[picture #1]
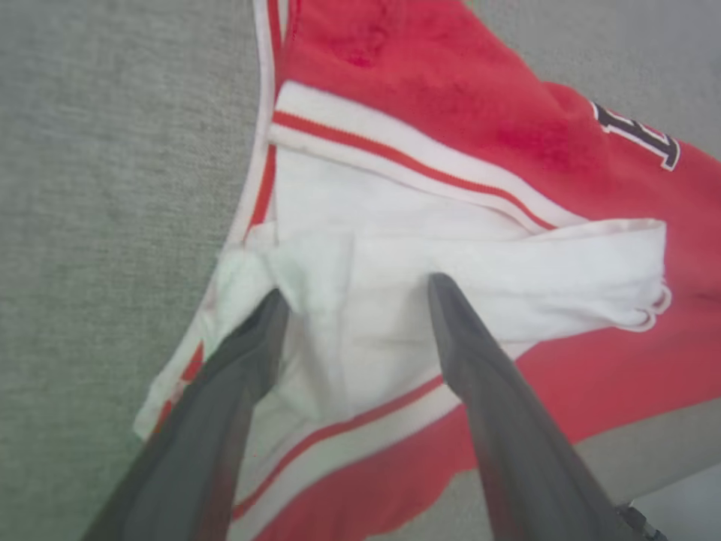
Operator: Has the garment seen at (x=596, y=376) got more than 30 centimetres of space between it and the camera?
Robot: No
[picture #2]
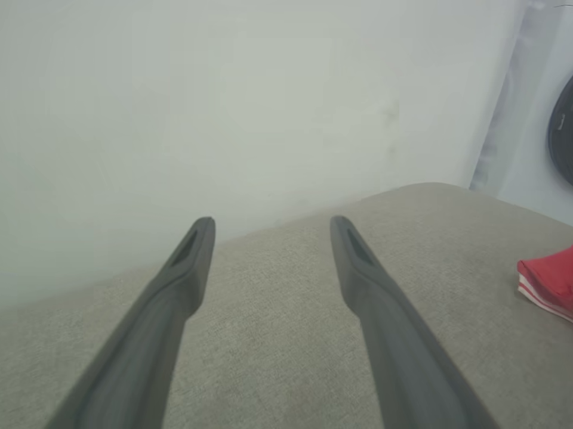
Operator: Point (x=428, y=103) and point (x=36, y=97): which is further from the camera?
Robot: Point (x=428, y=103)
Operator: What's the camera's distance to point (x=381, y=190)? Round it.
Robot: Approximately 78 centimetres
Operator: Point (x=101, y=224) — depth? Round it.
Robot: Approximately 44 centimetres
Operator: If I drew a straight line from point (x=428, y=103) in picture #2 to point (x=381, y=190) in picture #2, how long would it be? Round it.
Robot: Approximately 25 centimetres
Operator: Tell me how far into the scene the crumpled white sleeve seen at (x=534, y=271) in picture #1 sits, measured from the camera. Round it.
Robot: Approximately 13 centimetres
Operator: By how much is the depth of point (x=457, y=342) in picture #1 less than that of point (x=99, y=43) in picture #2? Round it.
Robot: 27 centimetres
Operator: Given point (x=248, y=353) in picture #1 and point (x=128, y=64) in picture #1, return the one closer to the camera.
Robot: Point (x=248, y=353) in picture #1
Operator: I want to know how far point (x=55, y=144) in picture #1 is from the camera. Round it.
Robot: Approximately 10 centimetres
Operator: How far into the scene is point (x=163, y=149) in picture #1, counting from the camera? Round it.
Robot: Approximately 11 centimetres
